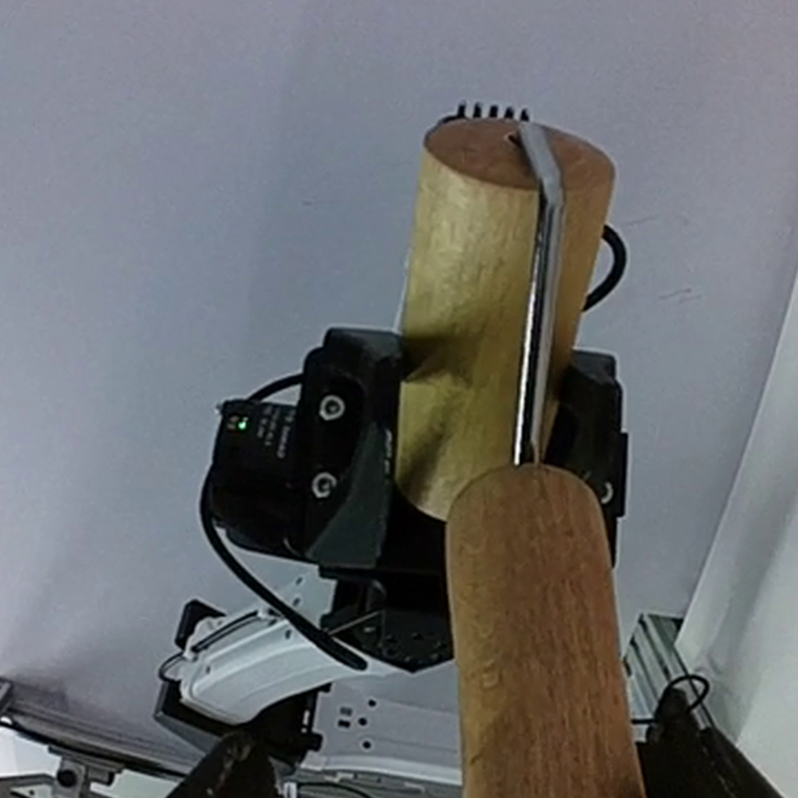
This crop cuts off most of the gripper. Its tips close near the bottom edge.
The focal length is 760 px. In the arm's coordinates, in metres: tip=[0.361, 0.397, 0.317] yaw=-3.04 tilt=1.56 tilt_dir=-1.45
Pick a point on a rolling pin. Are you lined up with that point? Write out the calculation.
Rolling pin: at (553, 792)
Where the gripper would land, going straight down: (536, 770)
Offset right in the image ≈ 0.000 m
Offset up in the image ≈ -0.003 m
Image right, in the arm's axes = (cos(yaw), sin(yaw)) = (cos(-3.04), sin(-3.04)) = (-0.995, -0.101)
Image up, in the arm's axes = (-sin(yaw), cos(yaw)) = (0.101, -0.995)
Move = offset right × image right + offset up × image up = 0.000 × (-0.995, -0.101) + (-0.003) × (0.101, -0.995) = (0.000, 0.003) m
Target = tip + move = (0.361, 0.397) + (0.000, 0.003) = (0.361, 0.400) m
Length of the move = √(0.000² + 0.003²) = 0.003 m
Lined up (within 0.02 m)? 0.003 < 0.02, so yes
